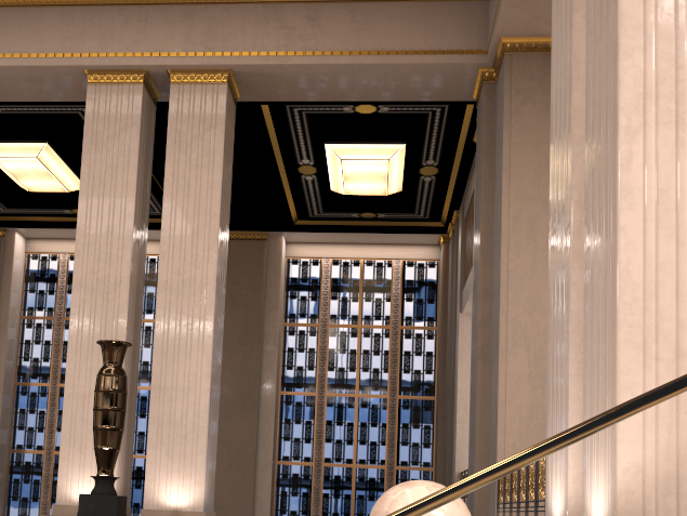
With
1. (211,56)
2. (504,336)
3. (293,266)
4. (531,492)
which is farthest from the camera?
(293,266)

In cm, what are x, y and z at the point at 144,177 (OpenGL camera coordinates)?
(-246, 98, -1185)

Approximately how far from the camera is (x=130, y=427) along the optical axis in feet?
36.6

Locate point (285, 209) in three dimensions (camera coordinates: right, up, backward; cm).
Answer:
(-103, 83, -1687)

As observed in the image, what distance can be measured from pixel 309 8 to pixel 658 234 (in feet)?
26.5

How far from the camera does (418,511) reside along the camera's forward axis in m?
3.49

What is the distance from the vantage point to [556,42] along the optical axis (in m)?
6.37

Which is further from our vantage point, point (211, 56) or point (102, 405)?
point (211, 56)

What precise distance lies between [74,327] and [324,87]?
14.0 ft

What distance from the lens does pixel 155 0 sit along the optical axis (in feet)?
38.9

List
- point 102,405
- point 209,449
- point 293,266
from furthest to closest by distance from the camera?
point 293,266
point 209,449
point 102,405

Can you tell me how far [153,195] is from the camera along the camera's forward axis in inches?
661

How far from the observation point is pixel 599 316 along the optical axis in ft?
15.3

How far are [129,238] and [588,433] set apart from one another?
8.51 m

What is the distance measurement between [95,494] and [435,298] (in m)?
10.4

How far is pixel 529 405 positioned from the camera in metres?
9.91

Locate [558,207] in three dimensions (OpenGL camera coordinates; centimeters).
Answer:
(128, 29, -595)

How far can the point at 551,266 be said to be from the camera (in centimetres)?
609

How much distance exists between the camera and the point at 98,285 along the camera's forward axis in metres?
11.1

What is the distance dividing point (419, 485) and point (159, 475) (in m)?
6.73

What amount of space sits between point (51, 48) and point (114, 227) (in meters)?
2.36

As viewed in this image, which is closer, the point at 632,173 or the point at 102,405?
the point at 632,173

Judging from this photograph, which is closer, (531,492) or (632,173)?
(632,173)
